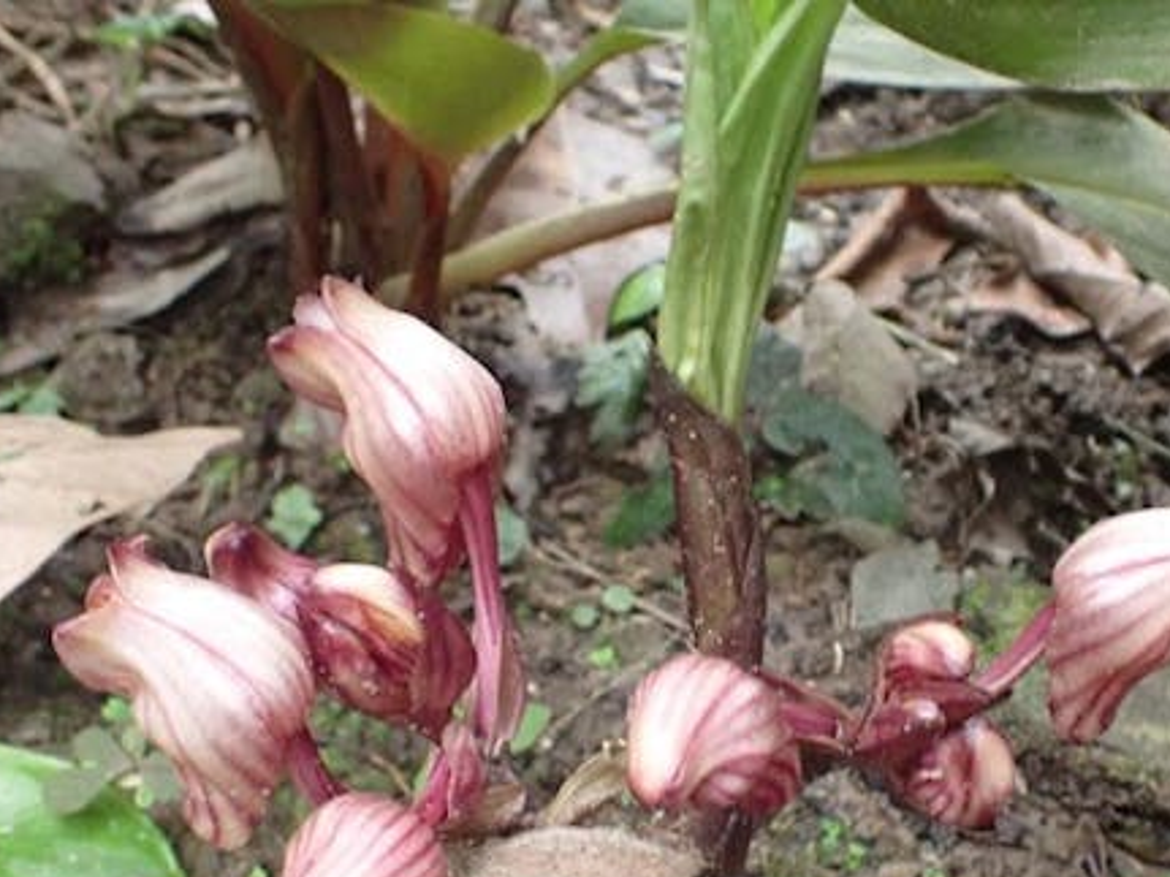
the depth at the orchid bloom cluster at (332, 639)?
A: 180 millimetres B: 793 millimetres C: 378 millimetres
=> C
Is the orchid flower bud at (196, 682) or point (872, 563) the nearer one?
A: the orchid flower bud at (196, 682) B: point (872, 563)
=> A
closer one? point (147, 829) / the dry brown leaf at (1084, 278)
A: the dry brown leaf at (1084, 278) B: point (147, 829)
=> B
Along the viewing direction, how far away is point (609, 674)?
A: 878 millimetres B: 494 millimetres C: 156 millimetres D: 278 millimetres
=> B
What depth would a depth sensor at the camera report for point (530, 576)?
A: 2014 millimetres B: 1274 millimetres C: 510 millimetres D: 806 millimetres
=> C
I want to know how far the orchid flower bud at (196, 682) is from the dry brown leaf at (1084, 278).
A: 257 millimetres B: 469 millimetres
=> A
